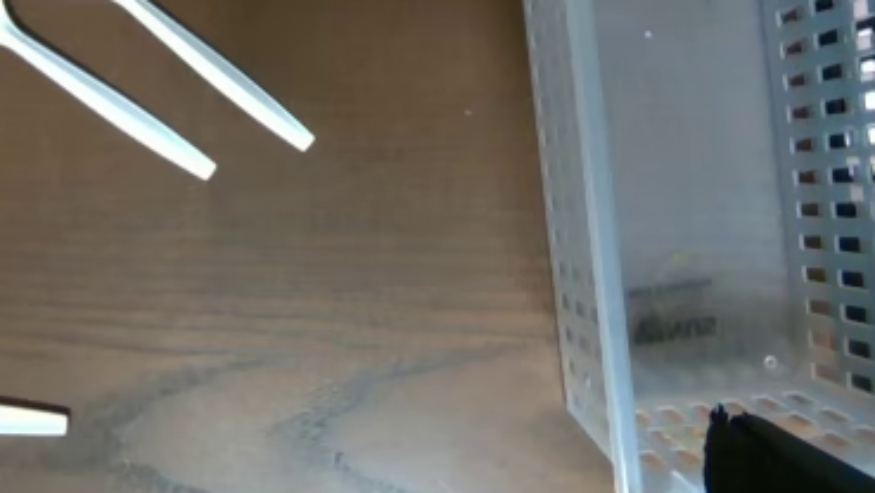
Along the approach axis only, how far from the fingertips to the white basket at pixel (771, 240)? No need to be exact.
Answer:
22 centimetres.
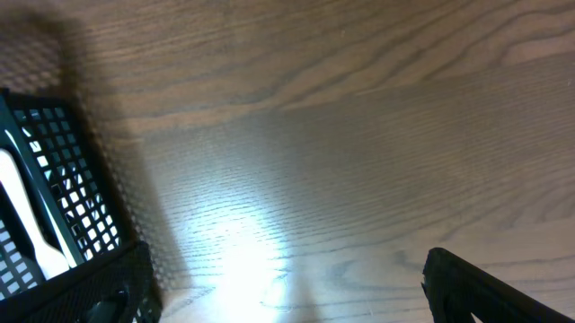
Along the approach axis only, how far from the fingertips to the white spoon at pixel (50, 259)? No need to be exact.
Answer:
16 centimetres.
